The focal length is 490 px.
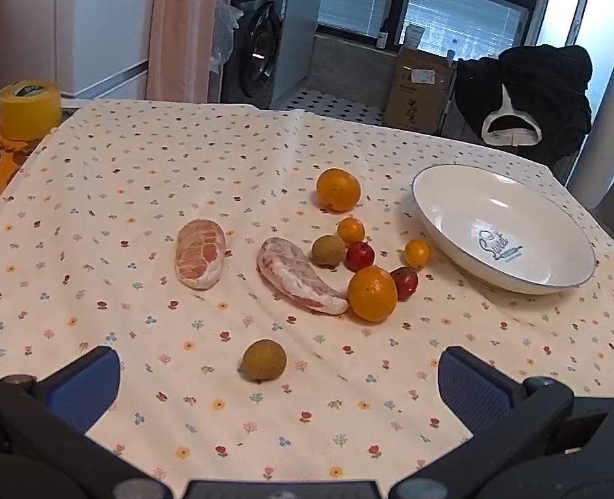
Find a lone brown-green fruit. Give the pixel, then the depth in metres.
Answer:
(264,359), 0.294 metres

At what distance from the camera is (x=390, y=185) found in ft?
1.79

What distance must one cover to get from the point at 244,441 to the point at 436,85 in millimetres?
2576

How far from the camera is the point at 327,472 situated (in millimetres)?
259

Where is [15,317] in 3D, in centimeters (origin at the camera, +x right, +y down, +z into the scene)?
(-20.3, 4.9, 29.2)

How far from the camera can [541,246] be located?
49.2 cm

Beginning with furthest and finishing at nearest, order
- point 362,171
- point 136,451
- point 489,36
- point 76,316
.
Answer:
point 489,36
point 362,171
point 76,316
point 136,451

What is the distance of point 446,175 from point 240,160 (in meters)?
0.23

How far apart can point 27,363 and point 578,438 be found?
0.990ft

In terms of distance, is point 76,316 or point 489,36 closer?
point 76,316

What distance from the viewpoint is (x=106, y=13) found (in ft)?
3.17

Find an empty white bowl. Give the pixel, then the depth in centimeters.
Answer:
(455,192), 52.1 centimeters

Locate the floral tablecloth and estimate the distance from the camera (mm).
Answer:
(182, 192), 453 mm

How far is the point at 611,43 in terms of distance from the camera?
1309 mm

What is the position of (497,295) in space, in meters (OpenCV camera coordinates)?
(0.174, 0.043, 0.418)

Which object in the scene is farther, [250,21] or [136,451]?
[250,21]

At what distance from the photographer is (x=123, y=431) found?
250mm

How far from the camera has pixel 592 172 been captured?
4.386ft

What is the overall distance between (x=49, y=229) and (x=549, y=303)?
18.01 inches

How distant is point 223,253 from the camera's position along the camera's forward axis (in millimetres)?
375
